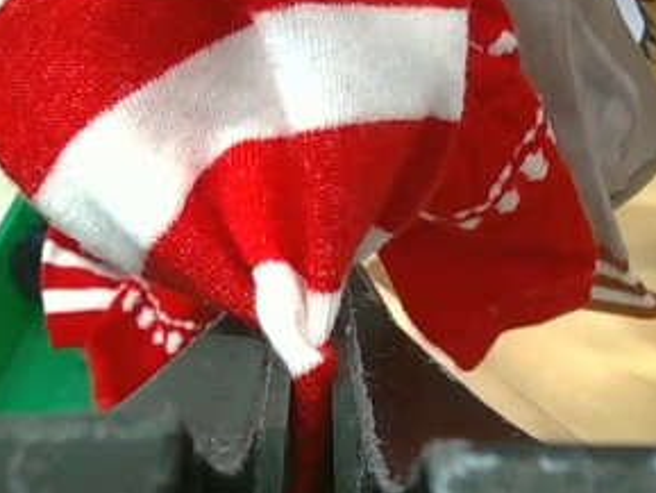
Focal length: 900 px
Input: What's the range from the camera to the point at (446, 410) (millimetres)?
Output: 83 mm.
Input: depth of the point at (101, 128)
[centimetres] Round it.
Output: 10 cm.
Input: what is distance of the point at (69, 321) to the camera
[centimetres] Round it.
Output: 52 cm.
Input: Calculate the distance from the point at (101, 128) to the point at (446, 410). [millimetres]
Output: 51 mm.
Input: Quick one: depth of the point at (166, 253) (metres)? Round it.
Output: 0.10 m.
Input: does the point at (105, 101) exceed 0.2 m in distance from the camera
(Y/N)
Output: N.
